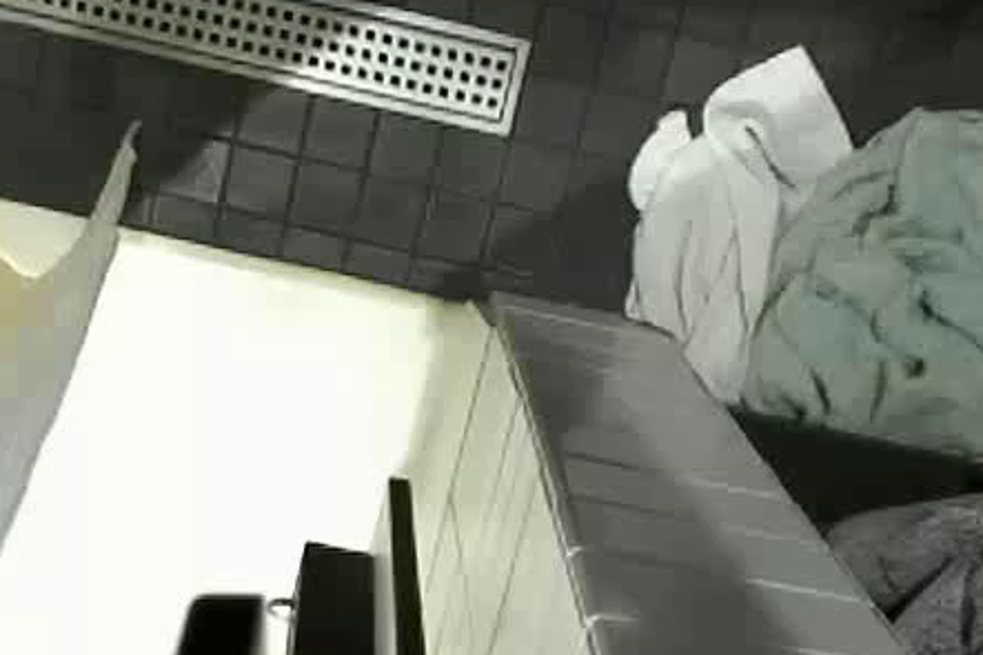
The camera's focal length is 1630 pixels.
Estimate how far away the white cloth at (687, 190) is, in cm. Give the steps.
Physical size: about 12.2 cm
Endpoints: (633, 166), (779, 232)
Apparent size = sqrt((779 - 633)^2 + (232 - 166)^2) = 160 px
Distance from the camera = focal length * physical size / apparent size = 1630 * 12.2 / 160 = 124.3 cm
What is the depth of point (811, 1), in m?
1.23
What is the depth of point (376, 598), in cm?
79.2
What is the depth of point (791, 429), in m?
1.21
